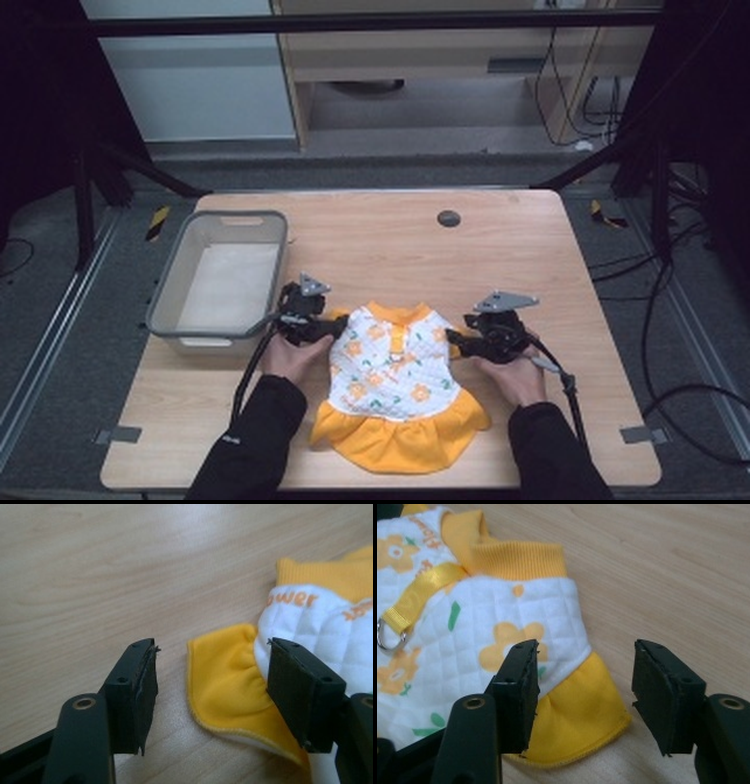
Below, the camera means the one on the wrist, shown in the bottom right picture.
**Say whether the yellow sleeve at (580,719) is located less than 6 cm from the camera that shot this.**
no

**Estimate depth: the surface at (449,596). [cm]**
13.0 cm

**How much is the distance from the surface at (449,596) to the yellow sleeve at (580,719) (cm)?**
8.9 cm

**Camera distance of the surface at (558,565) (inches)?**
5.6 in

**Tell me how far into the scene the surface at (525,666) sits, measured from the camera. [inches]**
3.1 in

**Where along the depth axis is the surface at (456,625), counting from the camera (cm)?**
12.2 cm

